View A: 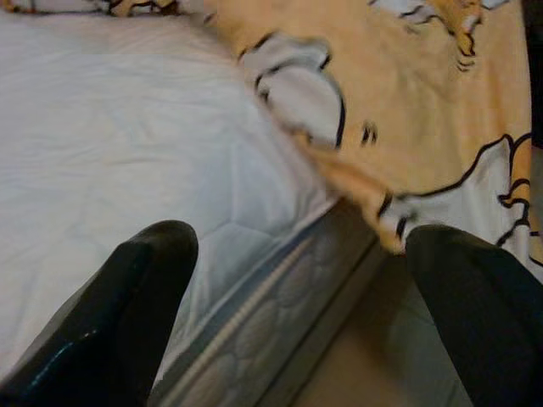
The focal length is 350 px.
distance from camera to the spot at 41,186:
26.6 cm.
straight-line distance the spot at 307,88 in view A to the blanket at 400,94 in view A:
8.1 cm.
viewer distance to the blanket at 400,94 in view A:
30.0 cm.
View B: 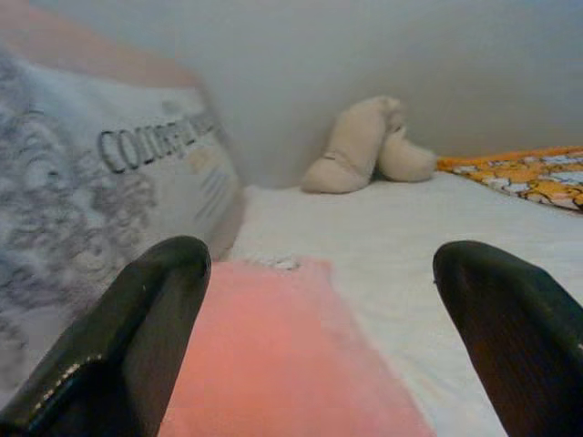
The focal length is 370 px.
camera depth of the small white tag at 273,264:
45.7 cm.
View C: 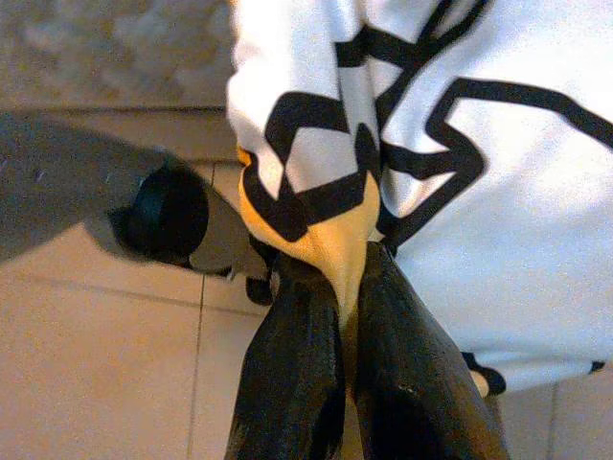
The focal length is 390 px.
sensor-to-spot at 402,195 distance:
10.8 cm.
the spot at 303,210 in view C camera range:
7.5 cm.
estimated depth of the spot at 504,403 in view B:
7.5 cm.
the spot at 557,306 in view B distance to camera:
6.5 cm.
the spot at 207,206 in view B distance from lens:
80.0 cm.
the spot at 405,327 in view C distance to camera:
6.6 cm.
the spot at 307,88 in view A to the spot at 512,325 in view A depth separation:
25.0 cm.
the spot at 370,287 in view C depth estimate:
7.2 cm.
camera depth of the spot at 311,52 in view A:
33.0 cm.
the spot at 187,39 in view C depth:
29.9 cm.
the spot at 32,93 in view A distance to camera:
33.3 cm.
